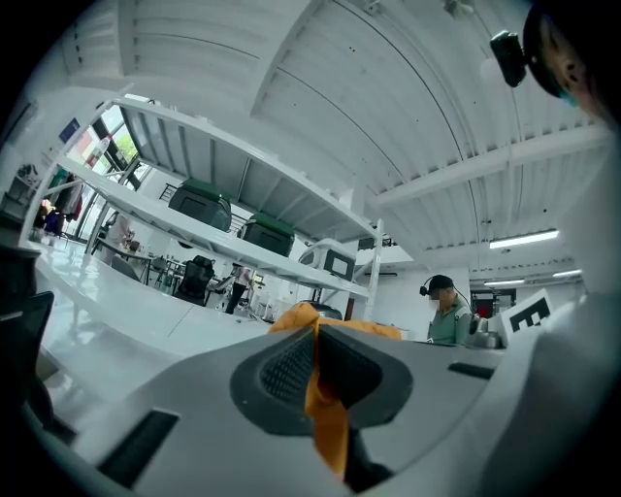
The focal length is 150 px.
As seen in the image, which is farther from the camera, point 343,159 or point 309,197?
point 343,159

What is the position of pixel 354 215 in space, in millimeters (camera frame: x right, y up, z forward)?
(263, 211, 885)

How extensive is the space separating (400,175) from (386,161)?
9.96 inches

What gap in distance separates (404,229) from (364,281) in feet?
8.461

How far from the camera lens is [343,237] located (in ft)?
4.014

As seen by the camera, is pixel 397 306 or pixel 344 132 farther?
pixel 397 306

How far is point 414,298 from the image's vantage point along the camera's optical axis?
340.6cm

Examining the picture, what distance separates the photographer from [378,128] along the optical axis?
3.593 feet

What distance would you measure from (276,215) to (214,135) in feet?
2.359

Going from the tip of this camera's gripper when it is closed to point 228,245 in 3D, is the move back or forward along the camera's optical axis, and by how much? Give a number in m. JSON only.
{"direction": "forward", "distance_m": 0.379}

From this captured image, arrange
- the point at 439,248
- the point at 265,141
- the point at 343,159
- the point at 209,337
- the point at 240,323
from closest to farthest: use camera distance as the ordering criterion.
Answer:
the point at 209,337
the point at 240,323
the point at 265,141
the point at 343,159
the point at 439,248

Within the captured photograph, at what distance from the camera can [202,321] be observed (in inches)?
23.64

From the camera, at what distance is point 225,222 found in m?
0.698

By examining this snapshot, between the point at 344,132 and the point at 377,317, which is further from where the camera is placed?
the point at 377,317

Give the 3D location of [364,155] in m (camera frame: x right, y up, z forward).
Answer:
(0.581, 1.056, 1.431)

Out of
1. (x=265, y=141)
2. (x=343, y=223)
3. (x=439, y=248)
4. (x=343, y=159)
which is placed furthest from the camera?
(x=439, y=248)

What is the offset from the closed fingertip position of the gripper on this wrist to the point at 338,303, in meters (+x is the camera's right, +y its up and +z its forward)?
(0.221, -0.429, 1.145)

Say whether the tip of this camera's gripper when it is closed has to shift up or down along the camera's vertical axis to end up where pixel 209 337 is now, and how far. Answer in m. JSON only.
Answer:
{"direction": "down", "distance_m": 0.312}

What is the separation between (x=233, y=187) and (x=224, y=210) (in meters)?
0.334

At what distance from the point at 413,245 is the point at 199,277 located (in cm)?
402.2

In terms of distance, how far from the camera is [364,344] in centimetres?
7.5

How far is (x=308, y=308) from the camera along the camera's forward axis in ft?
0.365

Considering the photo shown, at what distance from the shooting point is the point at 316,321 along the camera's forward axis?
4.24 inches

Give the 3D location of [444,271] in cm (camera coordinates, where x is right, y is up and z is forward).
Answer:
(346.7, -57.1, 304.8)

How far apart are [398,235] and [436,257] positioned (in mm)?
1446

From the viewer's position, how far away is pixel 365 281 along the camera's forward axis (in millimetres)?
4500

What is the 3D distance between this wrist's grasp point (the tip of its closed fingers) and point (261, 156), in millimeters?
732
